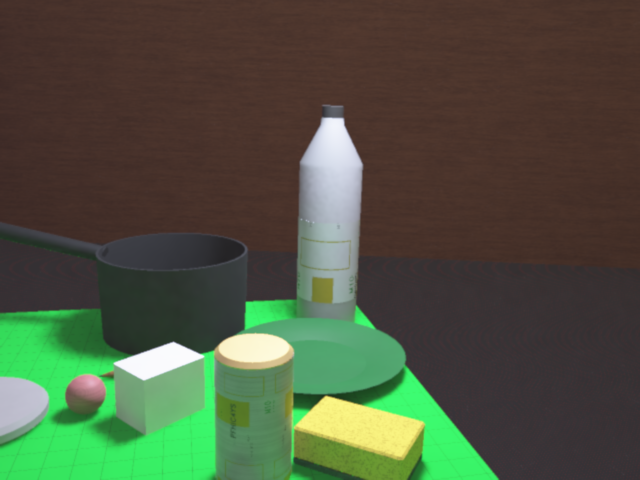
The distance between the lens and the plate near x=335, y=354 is seventy-eight centimetres.
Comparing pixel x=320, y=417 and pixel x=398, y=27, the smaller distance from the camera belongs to pixel x=320, y=417.
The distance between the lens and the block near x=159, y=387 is sixty centimetres.
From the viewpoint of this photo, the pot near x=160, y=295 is seventy-four centimetres away.
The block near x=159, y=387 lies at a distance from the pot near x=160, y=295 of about seventeen centimetres.
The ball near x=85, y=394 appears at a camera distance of sixty-one centimetres.
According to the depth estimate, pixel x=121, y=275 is seventy-five centimetres from the camera.
